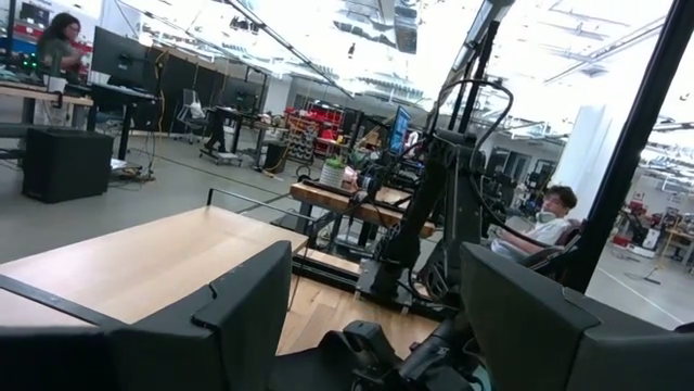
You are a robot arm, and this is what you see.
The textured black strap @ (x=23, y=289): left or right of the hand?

Should be left.

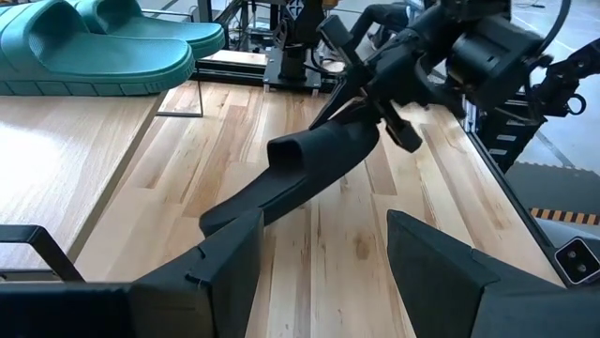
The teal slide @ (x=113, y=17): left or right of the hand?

Should be left.

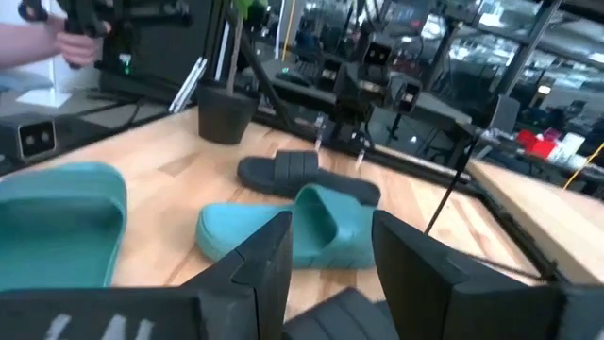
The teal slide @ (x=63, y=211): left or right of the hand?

Should be left.

